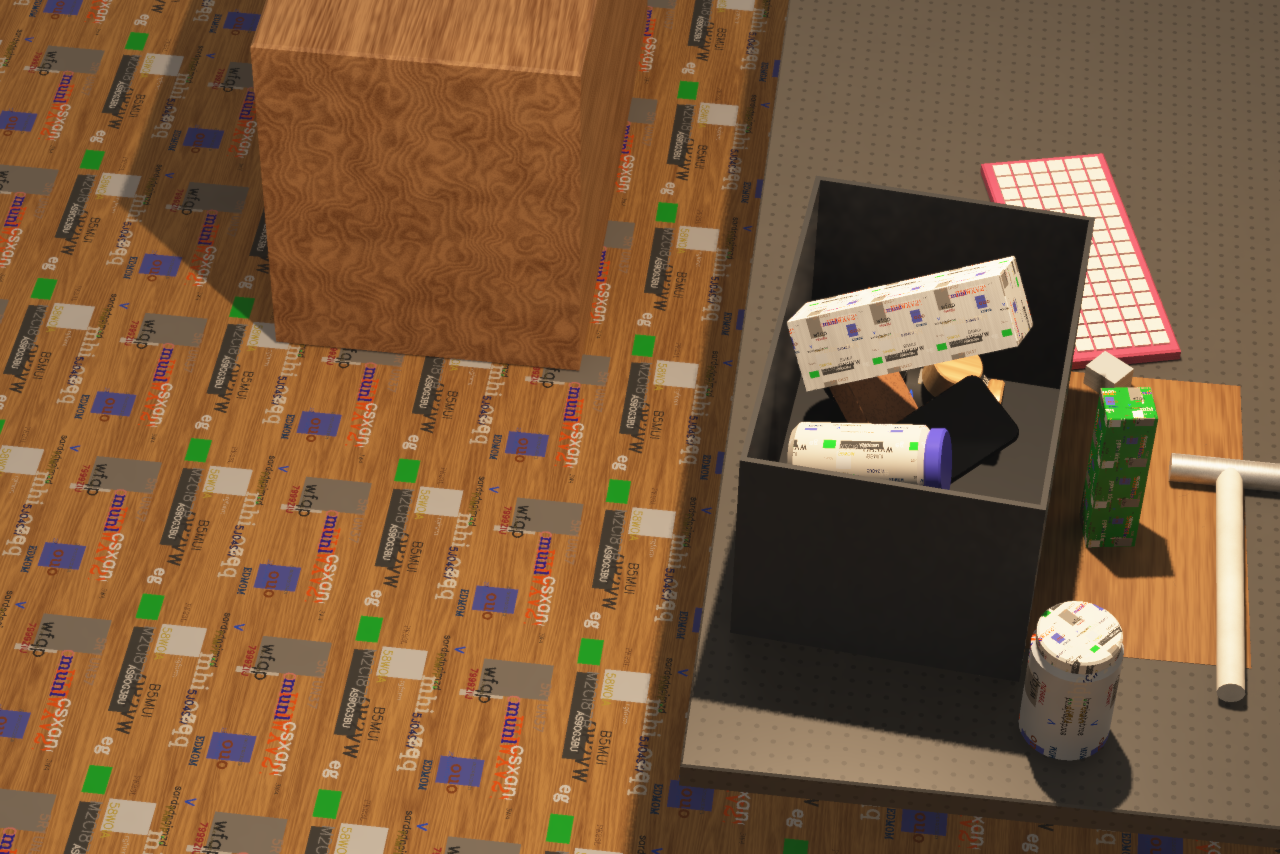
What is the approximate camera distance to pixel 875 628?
2805 millimetres

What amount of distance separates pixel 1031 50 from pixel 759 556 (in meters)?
0.914

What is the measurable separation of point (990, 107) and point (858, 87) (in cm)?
14.2

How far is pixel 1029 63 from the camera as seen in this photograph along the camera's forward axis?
343.5cm

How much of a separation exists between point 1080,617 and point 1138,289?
56.0 centimetres

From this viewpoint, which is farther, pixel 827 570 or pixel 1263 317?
pixel 1263 317

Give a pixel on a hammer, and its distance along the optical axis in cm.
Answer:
[1228,552], 289.5 cm

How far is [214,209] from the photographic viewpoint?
4386 mm

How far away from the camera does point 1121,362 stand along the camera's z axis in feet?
10.076

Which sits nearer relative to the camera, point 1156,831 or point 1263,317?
point 1156,831

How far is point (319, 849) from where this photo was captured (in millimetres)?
3612

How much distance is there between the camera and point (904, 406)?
9.530 ft

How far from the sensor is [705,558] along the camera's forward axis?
393.9cm

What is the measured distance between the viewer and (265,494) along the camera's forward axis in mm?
4004

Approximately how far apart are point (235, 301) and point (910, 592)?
170.9cm

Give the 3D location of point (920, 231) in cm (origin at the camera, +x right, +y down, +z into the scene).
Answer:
(26.2, -18.2, 297.2)

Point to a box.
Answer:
(910, 324)

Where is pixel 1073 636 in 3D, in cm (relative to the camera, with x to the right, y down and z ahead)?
(36.5, 17.6, 268.2)
